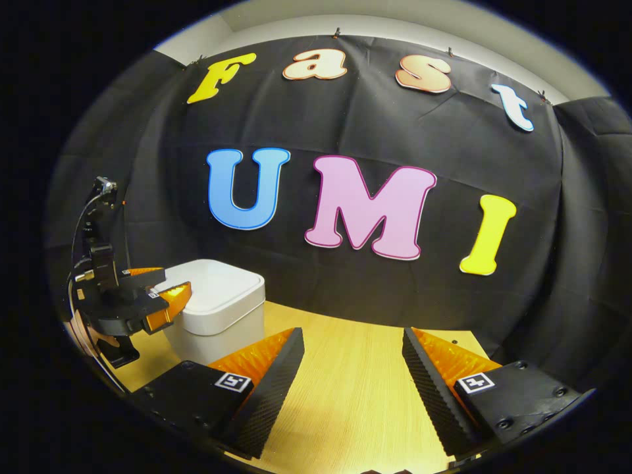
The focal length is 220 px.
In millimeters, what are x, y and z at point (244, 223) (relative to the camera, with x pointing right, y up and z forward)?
(-248, 53, 702)

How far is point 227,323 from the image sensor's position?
12.12 inches

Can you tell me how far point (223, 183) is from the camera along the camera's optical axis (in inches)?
26.64

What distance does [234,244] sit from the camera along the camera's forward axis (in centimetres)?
74.9

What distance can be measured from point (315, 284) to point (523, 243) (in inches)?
30.88

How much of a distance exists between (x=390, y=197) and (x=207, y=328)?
55.3 centimetres

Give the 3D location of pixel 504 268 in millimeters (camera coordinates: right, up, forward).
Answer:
(660, -126, 518)

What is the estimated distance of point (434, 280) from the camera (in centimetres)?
59.5

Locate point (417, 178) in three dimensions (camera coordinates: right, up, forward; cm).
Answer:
(27.8, 19.0, 52.4)

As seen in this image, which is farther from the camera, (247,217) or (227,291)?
(247,217)

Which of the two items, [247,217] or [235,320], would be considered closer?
[235,320]

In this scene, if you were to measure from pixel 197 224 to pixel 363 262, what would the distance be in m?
0.646

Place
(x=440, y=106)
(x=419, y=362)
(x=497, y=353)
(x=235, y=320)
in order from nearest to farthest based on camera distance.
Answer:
1. (x=419, y=362)
2. (x=235, y=320)
3. (x=440, y=106)
4. (x=497, y=353)

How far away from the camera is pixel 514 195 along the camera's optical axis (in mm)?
451

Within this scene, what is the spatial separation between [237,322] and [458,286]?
67.3cm

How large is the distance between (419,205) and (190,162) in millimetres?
822

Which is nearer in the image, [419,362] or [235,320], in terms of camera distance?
[419,362]

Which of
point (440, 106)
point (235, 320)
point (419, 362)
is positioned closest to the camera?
point (419, 362)

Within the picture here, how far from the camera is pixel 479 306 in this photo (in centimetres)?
58.4

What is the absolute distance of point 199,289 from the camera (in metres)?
0.332

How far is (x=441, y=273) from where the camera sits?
0.582 metres

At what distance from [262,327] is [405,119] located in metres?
0.747

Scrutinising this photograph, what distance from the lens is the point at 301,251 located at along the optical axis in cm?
68.1
